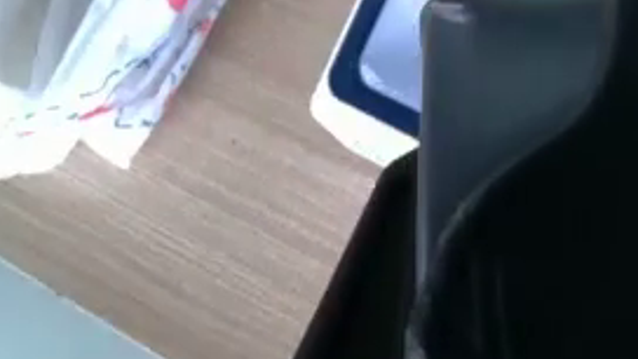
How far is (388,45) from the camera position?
1.142ft

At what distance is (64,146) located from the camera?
460 mm

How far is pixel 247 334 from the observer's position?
0.41 metres

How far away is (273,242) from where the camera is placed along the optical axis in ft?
1.36

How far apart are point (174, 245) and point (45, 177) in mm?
101

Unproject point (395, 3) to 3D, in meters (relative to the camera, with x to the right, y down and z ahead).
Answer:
(0.035, -0.080, 0.350)

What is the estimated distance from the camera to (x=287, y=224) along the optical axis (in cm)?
41.4

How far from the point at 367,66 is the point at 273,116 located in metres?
0.10

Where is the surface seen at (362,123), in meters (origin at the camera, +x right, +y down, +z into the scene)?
(0.020, -0.025, 0.346)

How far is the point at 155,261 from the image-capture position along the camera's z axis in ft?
1.46

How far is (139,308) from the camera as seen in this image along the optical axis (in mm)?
441

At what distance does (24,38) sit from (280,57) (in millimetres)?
172

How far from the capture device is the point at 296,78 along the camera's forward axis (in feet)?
1.43

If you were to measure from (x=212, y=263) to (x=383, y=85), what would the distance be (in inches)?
5.79

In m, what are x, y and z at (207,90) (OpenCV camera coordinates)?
(-0.060, -0.050, 0.459)

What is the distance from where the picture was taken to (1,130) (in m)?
0.44
